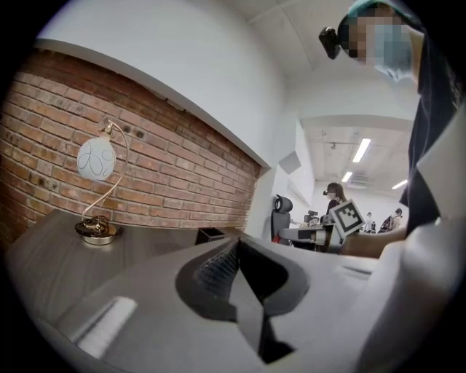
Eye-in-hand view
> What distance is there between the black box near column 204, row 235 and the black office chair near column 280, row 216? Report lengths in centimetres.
Approximately 80.4 cm.
